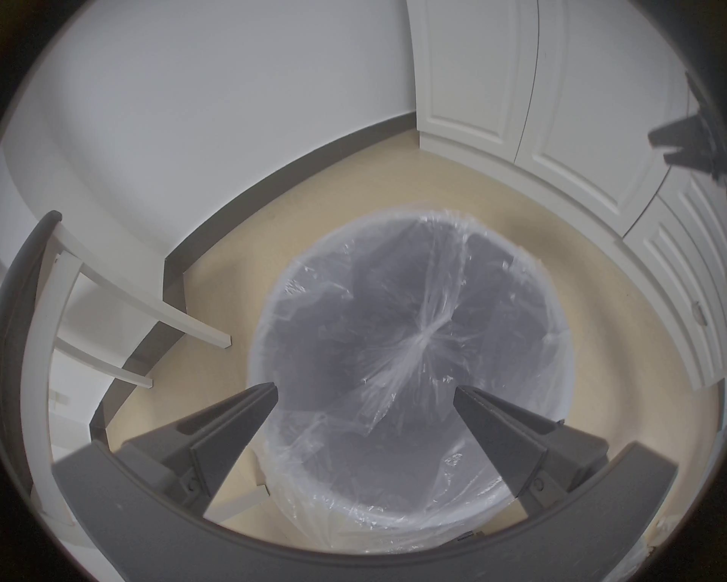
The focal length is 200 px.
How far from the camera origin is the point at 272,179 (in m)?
0.610

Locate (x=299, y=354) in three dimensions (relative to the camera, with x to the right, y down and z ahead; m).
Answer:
(-0.055, 0.053, 0.158)

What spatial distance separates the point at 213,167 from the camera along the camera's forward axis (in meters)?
0.451

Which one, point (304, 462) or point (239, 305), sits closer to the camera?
point (304, 462)

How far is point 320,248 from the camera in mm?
163

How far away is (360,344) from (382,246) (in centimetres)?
10.9

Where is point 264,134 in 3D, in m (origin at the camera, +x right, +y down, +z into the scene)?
(-0.326, -0.516, 0.489)

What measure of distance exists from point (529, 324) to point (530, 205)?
1.974ft

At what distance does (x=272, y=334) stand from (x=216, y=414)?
0.286 ft

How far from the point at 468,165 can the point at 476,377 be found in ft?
2.454

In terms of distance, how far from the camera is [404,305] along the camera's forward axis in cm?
22.1

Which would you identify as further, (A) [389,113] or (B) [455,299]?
(A) [389,113]

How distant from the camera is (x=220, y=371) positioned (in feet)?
1.227

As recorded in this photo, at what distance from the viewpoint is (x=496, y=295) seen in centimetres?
15.0

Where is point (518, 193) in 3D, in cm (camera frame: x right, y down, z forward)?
(51.5, -32.9, 50.1)

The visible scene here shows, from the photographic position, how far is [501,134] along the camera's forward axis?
16.03 inches

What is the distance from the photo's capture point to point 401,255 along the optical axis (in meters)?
0.186

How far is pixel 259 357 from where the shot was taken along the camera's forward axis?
125 mm

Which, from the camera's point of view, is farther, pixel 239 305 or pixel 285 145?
pixel 285 145

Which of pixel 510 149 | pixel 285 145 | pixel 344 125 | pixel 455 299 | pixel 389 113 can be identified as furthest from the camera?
pixel 389 113

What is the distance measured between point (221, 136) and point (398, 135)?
31.02 inches

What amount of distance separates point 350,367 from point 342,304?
0.069 m

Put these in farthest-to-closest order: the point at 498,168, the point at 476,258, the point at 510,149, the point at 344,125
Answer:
1. the point at 344,125
2. the point at 498,168
3. the point at 510,149
4. the point at 476,258
